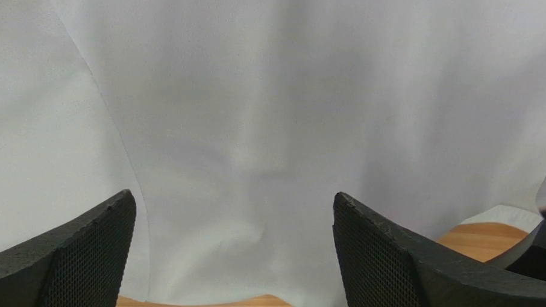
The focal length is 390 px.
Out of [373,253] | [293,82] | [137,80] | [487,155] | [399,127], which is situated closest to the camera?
[373,253]

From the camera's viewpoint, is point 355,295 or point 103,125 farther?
point 103,125

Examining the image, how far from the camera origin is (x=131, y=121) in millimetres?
196

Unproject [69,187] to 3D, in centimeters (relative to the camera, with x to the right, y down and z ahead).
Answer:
(-10.9, 1.8, 19.8)

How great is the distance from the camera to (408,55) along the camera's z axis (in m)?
0.228

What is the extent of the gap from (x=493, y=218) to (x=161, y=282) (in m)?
0.229

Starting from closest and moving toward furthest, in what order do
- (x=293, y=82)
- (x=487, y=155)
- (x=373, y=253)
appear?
(x=373, y=253) → (x=293, y=82) → (x=487, y=155)

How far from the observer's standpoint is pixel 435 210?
26.9 centimetres

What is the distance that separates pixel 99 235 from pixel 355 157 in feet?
0.545

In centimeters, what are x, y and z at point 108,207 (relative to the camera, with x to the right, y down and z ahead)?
(-5.3, 1.7, 12.0)

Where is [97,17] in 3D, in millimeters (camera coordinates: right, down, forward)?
(-83, -65, 177)

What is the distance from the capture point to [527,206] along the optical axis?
0.290 metres

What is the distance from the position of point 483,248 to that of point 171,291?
219mm

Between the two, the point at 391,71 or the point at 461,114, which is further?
the point at 461,114

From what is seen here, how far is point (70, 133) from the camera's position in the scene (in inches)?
7.47

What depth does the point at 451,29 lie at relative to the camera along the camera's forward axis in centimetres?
23.0

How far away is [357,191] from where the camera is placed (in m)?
0.248

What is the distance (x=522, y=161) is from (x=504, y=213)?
0.127 feet

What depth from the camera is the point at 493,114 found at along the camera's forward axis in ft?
0.843

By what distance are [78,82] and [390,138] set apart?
17.7 cm

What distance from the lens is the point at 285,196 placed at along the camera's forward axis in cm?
23.5

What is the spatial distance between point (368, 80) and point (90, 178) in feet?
0.531
